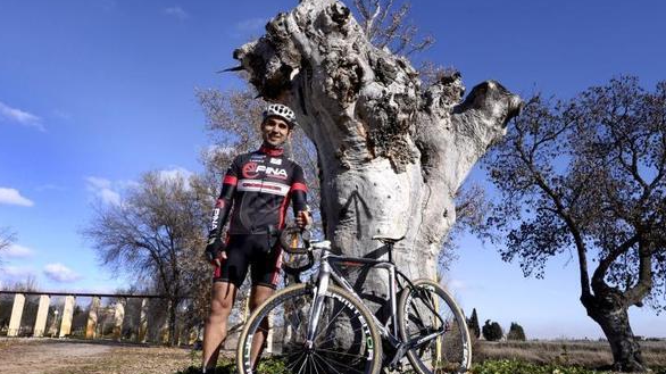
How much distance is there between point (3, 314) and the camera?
3143cm

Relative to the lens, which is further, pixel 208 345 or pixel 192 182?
pixel 192 182

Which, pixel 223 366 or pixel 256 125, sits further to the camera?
pixel 256 125

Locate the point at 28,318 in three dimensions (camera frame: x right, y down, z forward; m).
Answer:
(-19.27, 8.36, 31.51)

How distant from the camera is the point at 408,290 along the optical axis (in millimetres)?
4352

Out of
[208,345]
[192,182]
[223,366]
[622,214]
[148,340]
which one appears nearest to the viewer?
[208,345]

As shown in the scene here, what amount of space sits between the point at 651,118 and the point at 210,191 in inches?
708

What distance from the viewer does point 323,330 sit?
3742 millimetres

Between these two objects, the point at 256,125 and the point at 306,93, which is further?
the point at 256,125

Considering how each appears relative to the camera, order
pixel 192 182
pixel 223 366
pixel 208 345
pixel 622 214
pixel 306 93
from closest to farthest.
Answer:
pixel 208 345, pixel 223 366, pixel 306 93, pixel 622 214, pixel 192 182

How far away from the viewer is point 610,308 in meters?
17.6

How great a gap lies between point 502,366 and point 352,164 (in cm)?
283

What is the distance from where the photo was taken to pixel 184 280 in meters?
26.5

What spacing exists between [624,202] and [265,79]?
1692 cm

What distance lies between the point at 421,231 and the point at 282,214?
1.71 metres

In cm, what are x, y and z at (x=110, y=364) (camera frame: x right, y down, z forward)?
(-491, 392, 1095)

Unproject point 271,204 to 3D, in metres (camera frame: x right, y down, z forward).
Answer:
(-0.54, 0.15, 4.31)

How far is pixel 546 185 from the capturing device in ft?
64.1

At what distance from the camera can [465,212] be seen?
20214mm

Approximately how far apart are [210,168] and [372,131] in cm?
1697

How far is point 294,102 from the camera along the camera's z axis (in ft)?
19.8

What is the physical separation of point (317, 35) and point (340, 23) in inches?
11.8

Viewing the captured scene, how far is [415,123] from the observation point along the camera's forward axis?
5.88 m
